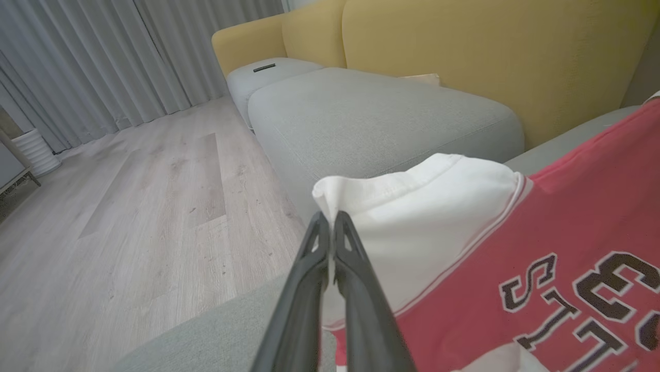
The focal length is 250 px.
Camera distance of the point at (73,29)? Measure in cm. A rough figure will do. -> Looks like 232 centimetres.
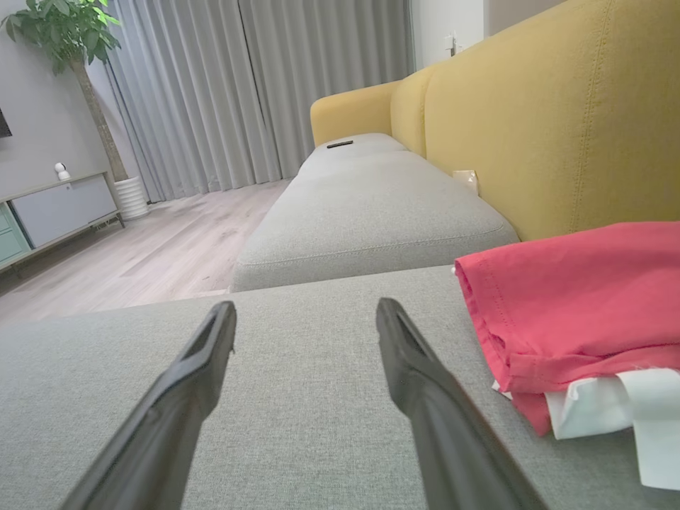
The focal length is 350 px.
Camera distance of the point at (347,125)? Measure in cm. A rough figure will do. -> Looks like 279 centimetres.
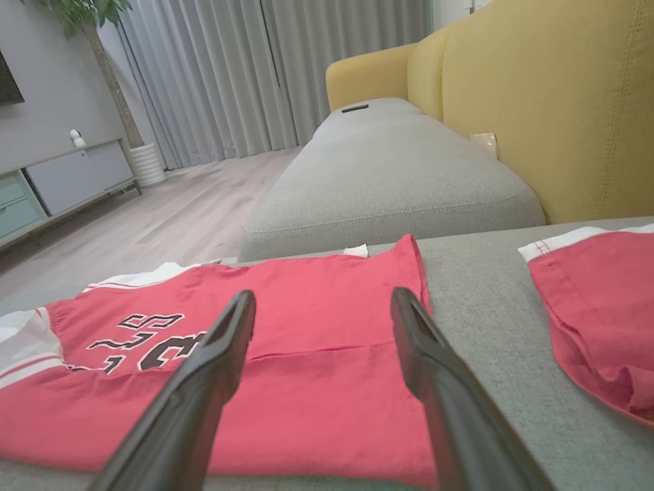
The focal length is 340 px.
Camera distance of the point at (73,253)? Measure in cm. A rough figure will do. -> Looks like 183 centimetres.
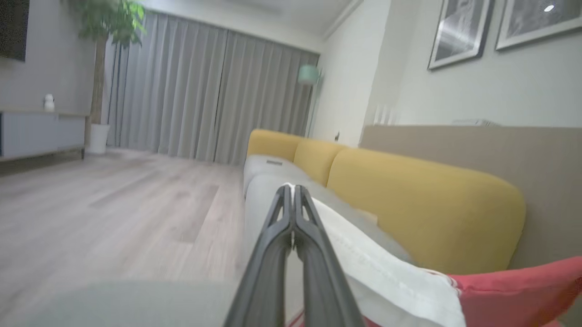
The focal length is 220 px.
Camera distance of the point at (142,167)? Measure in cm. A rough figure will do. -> Looks like 246 centimetres.
